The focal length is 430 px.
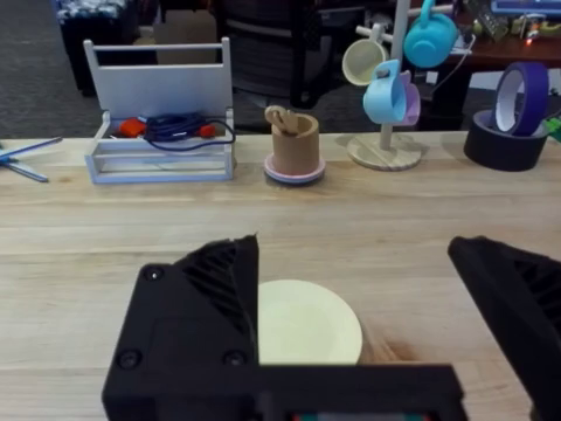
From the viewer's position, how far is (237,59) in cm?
200.1

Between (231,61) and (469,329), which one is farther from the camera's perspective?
(231,61)

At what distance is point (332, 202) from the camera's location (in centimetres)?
51.5

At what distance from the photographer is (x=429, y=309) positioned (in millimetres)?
384

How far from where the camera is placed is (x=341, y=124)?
107.75 inches

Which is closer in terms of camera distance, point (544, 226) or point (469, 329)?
point (469, 329)

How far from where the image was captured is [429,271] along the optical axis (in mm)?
423

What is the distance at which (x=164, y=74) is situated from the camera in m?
0.555

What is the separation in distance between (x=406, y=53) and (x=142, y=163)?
0.360 m

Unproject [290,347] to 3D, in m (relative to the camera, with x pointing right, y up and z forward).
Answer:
(0.008, -0.112, 0.346)

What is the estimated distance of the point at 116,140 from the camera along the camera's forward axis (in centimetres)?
54.6

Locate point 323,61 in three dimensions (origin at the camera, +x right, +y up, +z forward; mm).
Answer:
(189, 667, 1925)

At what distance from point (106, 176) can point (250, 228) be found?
0.212 meters

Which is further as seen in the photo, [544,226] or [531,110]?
[531,110]

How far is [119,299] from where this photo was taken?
1.259 feet

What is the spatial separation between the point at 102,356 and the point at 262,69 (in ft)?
5.858

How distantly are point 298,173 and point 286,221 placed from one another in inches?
3.17

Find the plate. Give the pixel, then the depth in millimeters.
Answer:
[310, 322], 364 millimeters
